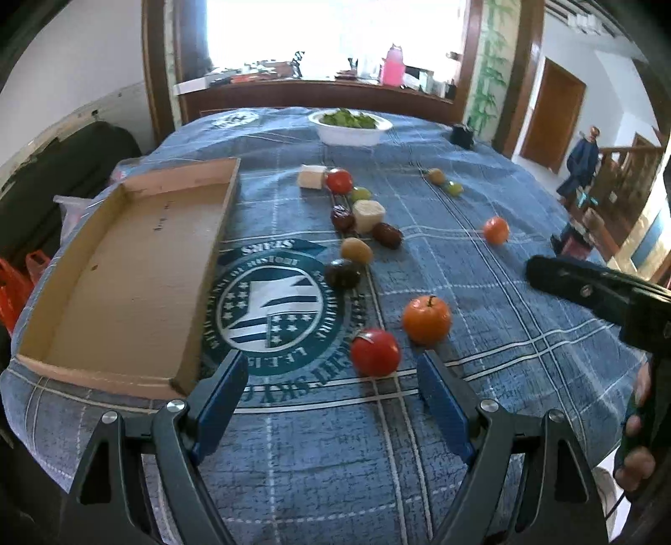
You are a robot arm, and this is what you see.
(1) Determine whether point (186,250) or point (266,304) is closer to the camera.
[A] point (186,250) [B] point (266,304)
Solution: B
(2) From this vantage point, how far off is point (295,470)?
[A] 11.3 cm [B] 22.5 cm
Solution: A
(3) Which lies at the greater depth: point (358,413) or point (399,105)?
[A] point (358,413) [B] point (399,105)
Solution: B
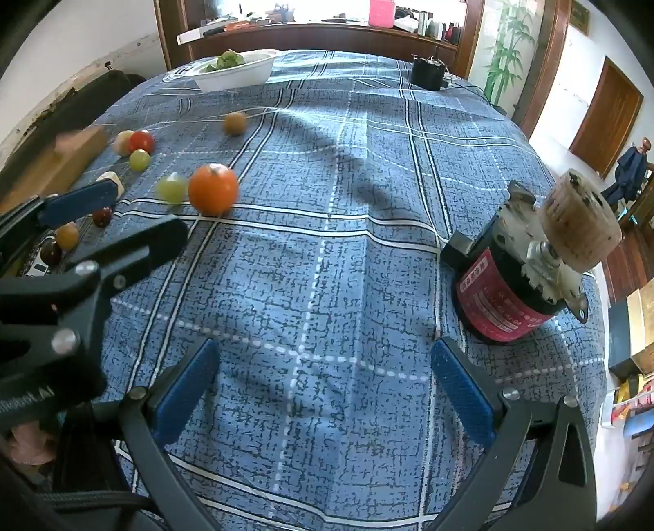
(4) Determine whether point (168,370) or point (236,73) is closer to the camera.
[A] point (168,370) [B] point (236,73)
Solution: A
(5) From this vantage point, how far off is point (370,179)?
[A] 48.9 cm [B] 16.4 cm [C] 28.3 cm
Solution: B
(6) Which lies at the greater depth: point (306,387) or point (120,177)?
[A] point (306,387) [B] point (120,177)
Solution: B
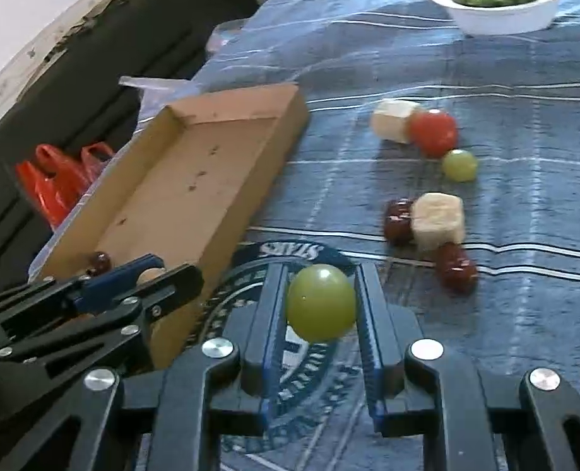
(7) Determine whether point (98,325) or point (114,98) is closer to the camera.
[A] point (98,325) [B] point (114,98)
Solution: A
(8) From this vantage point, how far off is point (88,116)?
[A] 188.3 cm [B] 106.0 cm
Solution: B
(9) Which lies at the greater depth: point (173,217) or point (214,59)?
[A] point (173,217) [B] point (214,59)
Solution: B
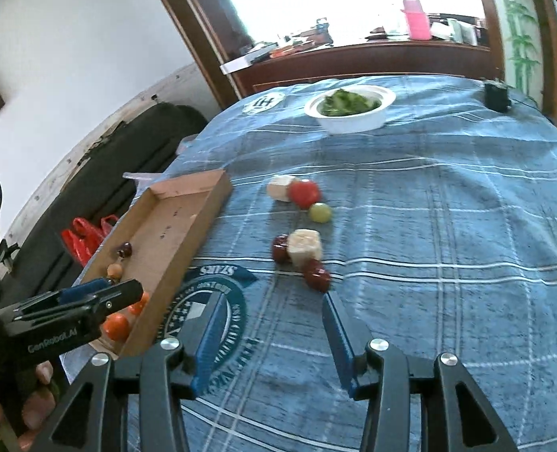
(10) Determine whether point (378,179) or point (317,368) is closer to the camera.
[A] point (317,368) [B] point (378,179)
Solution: A
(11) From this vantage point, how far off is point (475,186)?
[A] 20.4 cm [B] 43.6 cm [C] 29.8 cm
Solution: A
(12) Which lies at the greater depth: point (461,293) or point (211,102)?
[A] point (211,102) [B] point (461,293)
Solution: A
